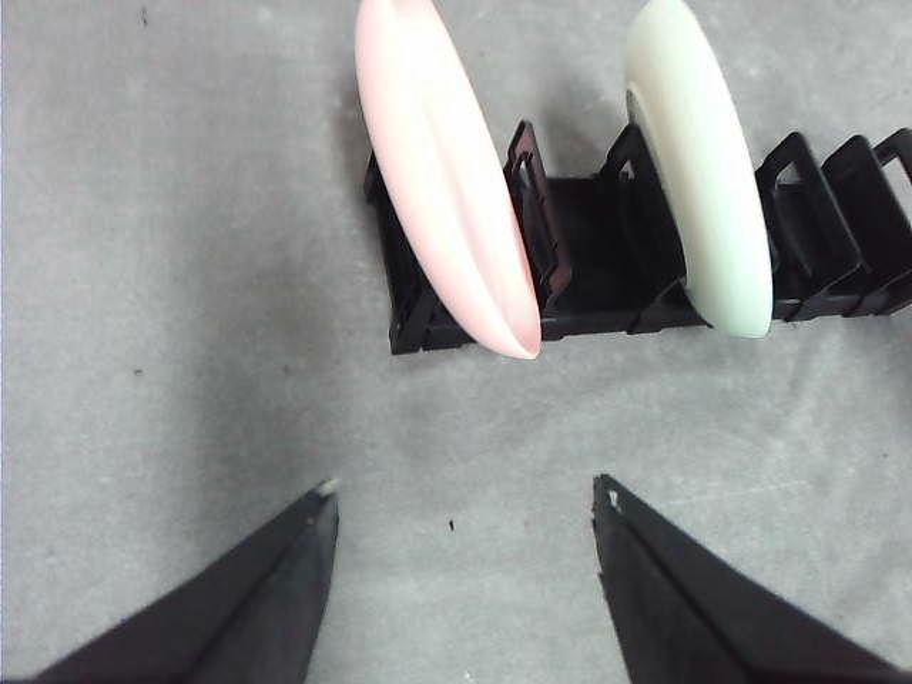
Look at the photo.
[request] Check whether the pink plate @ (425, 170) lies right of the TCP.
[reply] No.
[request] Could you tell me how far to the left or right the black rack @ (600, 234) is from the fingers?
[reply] I need to move sideways to line up with the black rack @ (600, 234), and the move is 9.1 cm to the right.
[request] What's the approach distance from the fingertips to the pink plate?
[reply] The axial distance from the jaws to the pink plate is 15.8 cm.
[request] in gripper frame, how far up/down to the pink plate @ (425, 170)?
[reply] The up/down offset of the pink plate @ (425, 170) from the tool axis, in gripper coordinates, is 4.5 cm up.
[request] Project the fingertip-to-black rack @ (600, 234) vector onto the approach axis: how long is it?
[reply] Counting only the direction the gripper points, the black rack @ (600, 234) is ahead of the jaw tips by 33.6 cm.
